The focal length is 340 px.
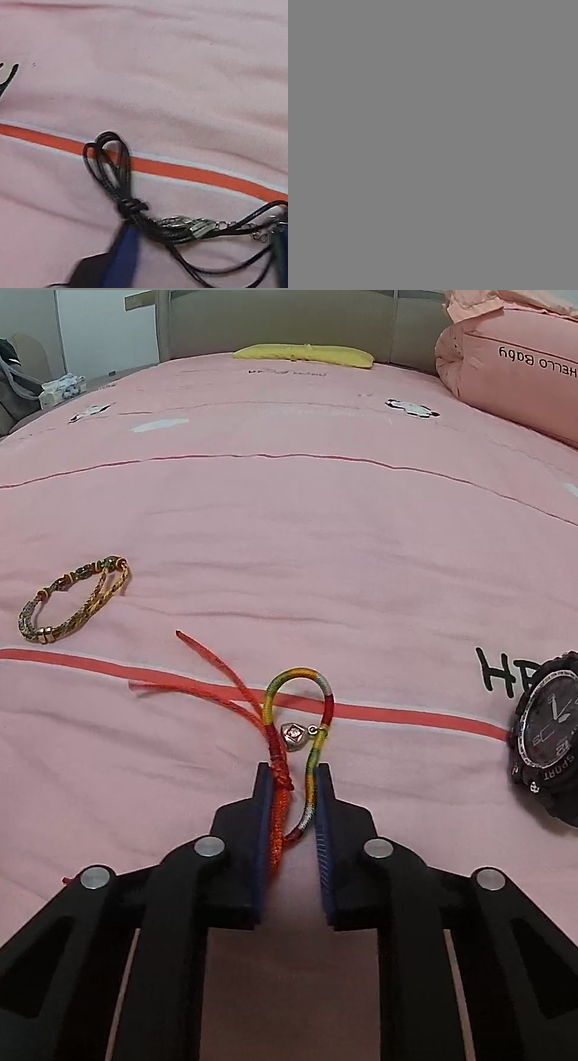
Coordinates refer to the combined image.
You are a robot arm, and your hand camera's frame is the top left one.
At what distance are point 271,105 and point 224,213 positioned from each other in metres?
0.05

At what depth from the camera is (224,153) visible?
0.422 ft

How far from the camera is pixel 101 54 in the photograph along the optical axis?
0.547 feet

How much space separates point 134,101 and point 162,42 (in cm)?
3.9

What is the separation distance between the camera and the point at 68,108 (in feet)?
0.50

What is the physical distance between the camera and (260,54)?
0.15m

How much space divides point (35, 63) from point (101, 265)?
118mm

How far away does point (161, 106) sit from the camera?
14.4 centimetres

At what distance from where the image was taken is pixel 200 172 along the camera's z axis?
126 mm

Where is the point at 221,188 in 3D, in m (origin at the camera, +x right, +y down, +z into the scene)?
(0.028, 0.016, 0.121)

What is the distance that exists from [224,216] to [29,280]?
0.08 m

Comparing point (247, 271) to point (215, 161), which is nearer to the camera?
point (247, 271)

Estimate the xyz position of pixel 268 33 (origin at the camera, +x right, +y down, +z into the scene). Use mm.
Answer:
(64, -59, 162)

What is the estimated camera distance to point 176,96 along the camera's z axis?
0.15 m

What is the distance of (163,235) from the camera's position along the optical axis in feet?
0.37

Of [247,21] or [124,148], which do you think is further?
[247,21]
